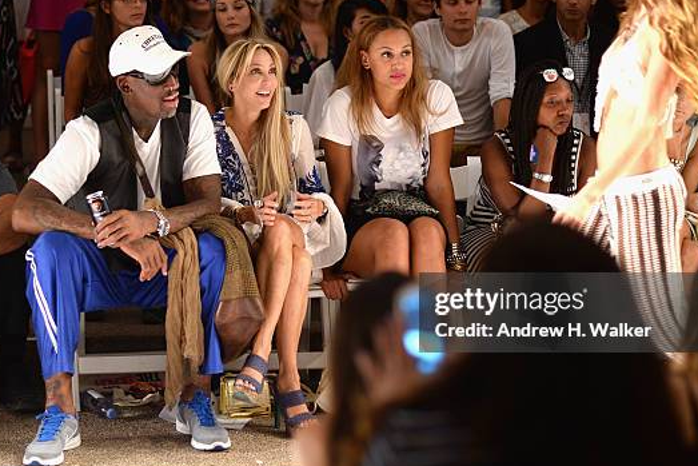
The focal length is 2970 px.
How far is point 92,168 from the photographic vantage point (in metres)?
9.03

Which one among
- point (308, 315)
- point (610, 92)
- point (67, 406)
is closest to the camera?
point (610, 92)

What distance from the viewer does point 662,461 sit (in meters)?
2.91

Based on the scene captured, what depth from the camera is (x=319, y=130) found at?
32.8 ft

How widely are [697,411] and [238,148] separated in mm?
6627

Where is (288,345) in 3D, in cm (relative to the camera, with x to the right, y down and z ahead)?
(-19, 35, 919)

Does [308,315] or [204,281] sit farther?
[308,315]

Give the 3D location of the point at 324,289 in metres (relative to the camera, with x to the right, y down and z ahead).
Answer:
(-0.08, 0.18, 9.58)

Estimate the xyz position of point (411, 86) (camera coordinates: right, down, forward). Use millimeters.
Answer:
(213, -500, 10100)

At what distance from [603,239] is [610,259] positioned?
3.86 m

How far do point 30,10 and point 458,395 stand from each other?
1058cm

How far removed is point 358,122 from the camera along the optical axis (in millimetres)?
9983

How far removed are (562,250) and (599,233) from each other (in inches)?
157

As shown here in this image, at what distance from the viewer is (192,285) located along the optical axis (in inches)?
345

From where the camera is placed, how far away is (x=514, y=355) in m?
2.94

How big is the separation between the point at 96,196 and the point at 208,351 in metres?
0.60

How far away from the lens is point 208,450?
8.67m

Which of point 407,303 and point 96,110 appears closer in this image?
point 407,303

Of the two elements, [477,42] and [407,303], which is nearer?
[407,303]

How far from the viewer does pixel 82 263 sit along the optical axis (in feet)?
28.4

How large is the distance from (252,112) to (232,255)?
1030 millimetres

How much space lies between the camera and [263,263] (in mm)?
9172

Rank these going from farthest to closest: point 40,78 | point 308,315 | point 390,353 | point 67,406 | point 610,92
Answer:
point 40,78
point 308,315
point 67,406
point 610,92
point 390,353
